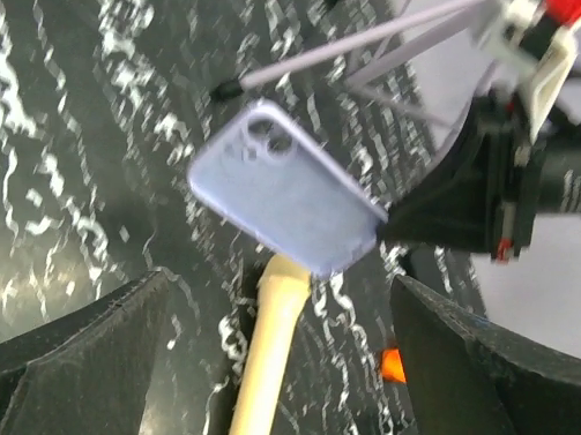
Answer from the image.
Question: Given point (429,82) and point (25,59), return the one farther from the camera. Reply in plain English.
Answer: I'd go with point (429,82).

Question: what is distance of point (320,137) to the camera
Reply in plain English.
Answer: Somewhere near 0.582 meters.

Question: depth from camera for point (250,155)
Reply in plain English.
Answer: About 0.292 meters.

Question: i need the depth for point (148,329)
Reply in plain English.
Answer: The camera is 0.126 meters from point (148,329).

Question: What's the length of the vector from point (374,222) to point (429,82)? Reply in plain English.
Answer: It's about 0.620 meters.

Question: I'd like to know the distance between point (148,329) and point (25,59). Reply in plain English.
Answer: Best guess: 0.302 meters.

